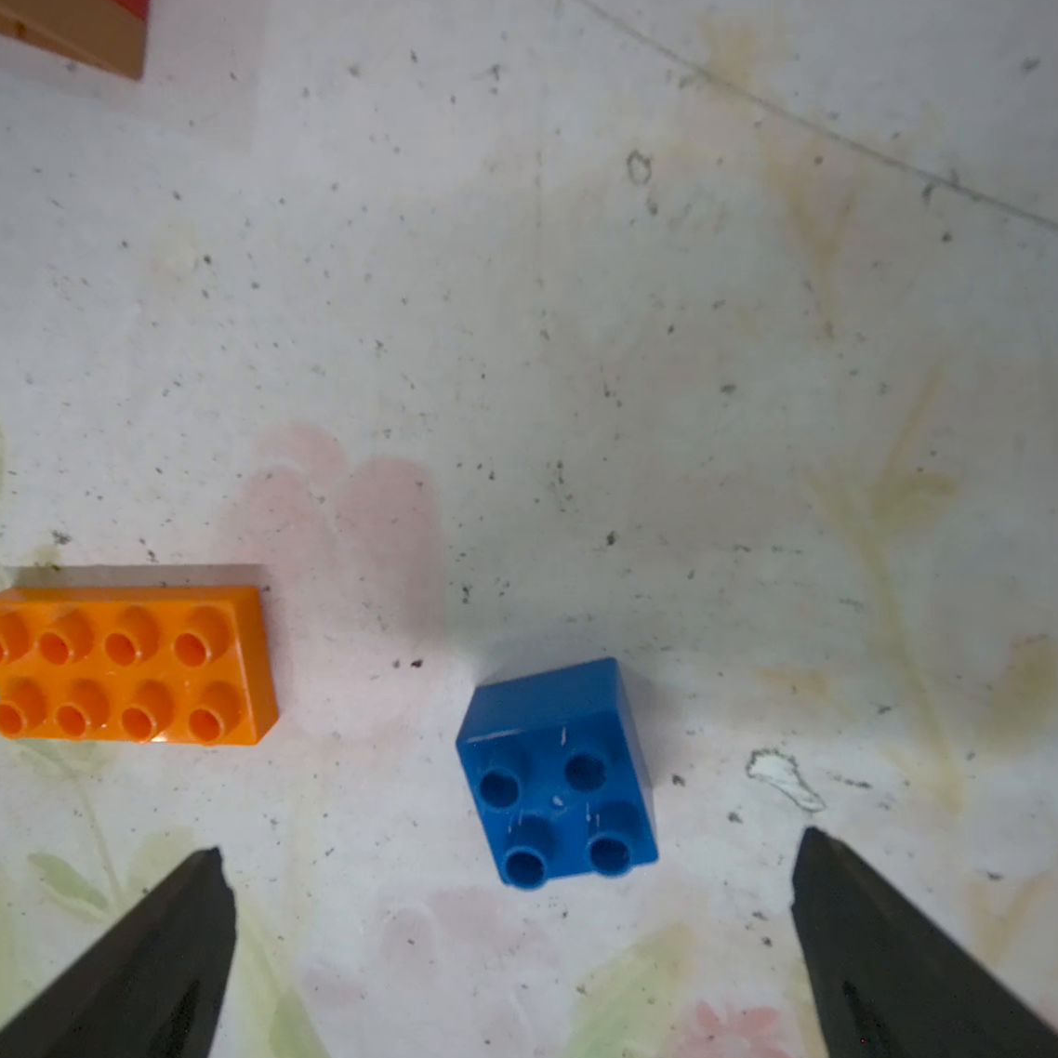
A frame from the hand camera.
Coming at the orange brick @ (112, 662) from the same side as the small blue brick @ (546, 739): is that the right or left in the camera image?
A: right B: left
A
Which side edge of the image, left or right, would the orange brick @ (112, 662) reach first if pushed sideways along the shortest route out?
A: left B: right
A
